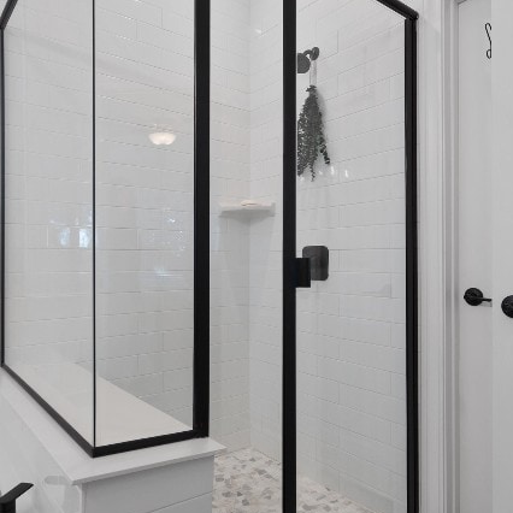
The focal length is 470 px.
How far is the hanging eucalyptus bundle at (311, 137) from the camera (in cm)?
160.9
